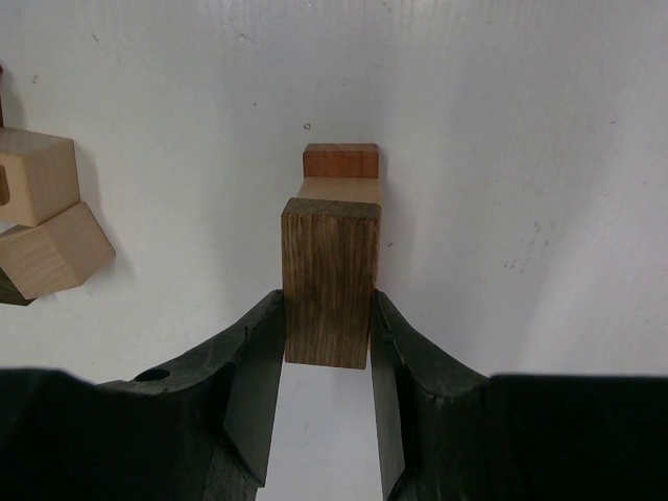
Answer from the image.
### Is the light tan block seen at <49, 258> left or right of the robot hand?
Left.

### how far do I still have to push forward to be even with the light tan block seen at <49, 258>
About 23 mm.

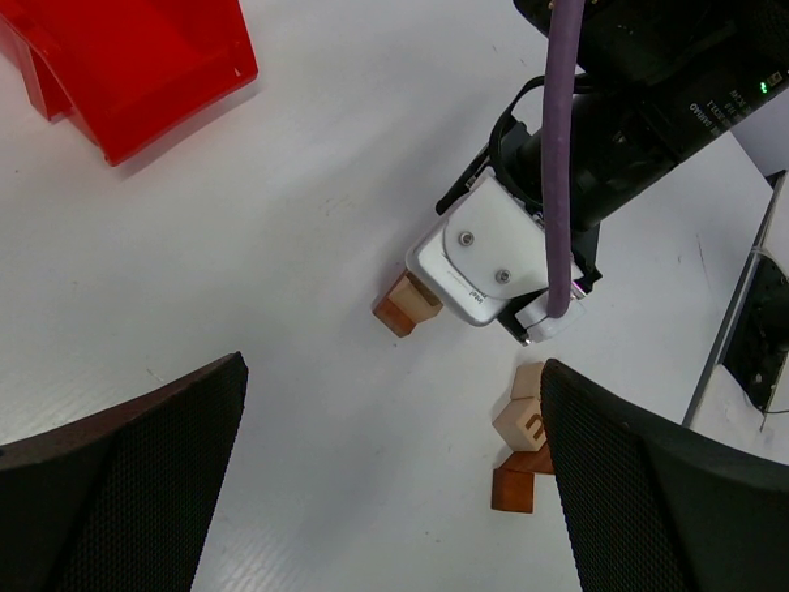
### Is the plain tan cube seen at <518, 423> left or right of the robot hand?
Right.

### how far do I still have to push forward to be even with the red plastic bin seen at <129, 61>
About 254 mm.

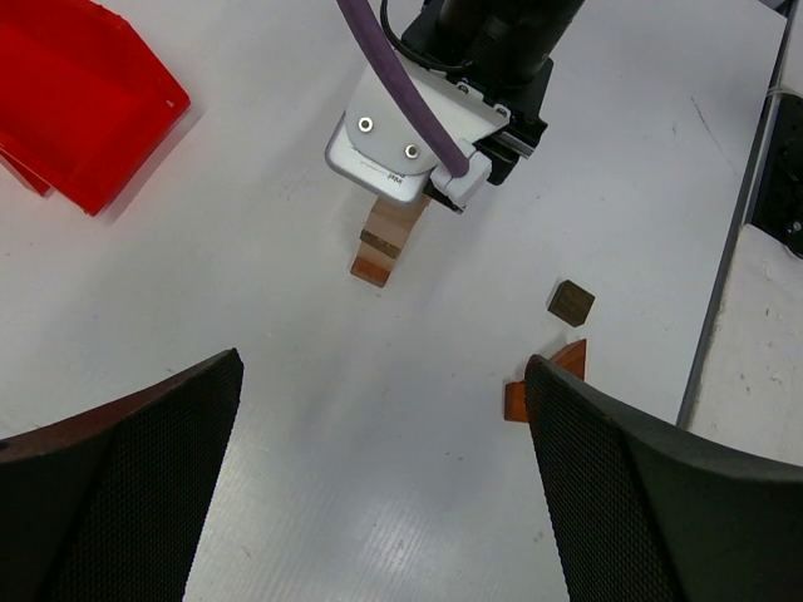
### Is the dark brown cube seen at <572, 301> left or right of the robot hand?
Right.

### how far do I still have to push forward to be even with the dark brown cube seen at <572, 301>
About 190 mm.

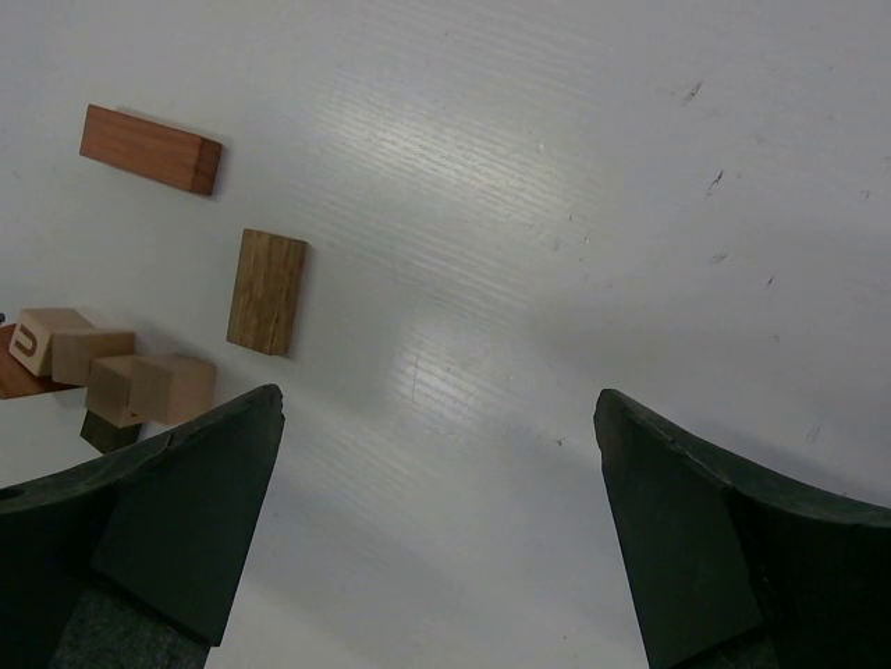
### Is the tan block seen at <38, 324> left or right of the robot hand?
Left.

### how far do I still have to push forward to be even with the tan block seen at <38, 324>
About 119 mm.

